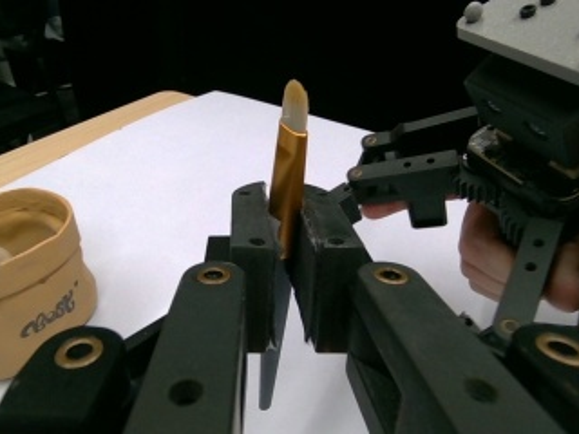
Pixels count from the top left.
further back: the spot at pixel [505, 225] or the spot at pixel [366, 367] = The spot at pixel [505, 225]
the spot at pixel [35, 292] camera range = 19.2 cm
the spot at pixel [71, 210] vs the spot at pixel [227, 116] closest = The spot at pixel [71, 210]
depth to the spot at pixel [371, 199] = 19.5 cm
